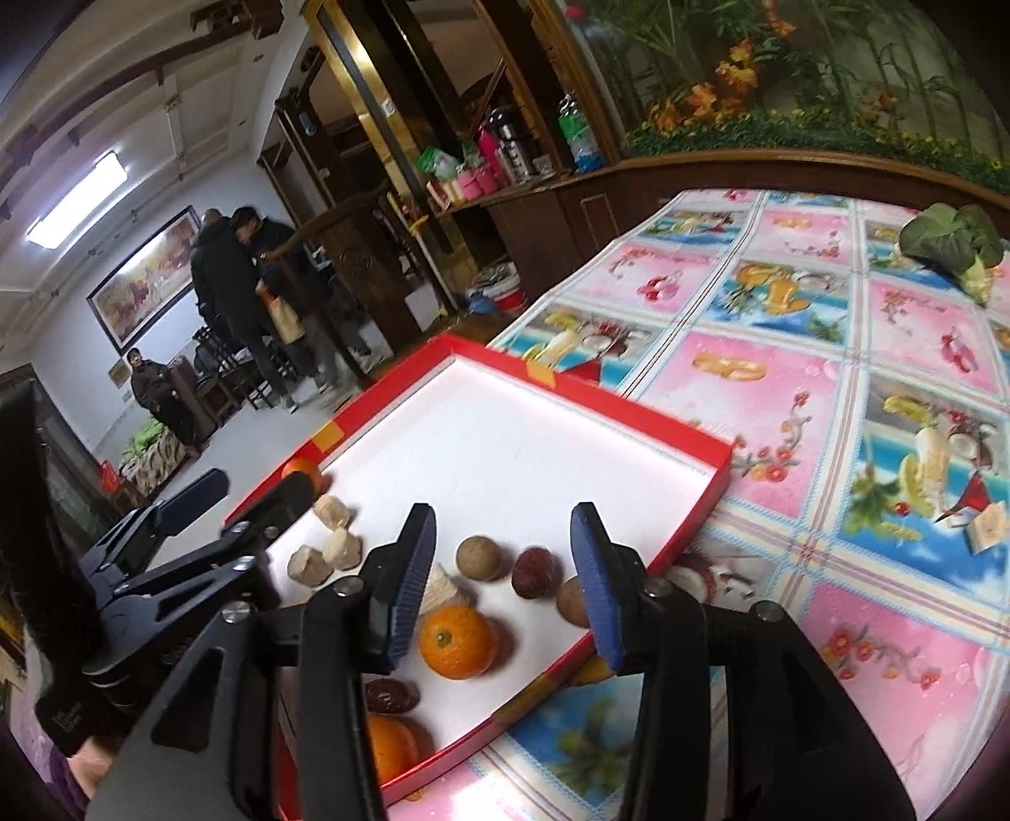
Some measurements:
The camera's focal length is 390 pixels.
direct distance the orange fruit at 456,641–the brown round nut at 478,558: 4 centimeters
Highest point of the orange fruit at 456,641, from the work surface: 4 centimeters
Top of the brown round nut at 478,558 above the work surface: 3 centimeters
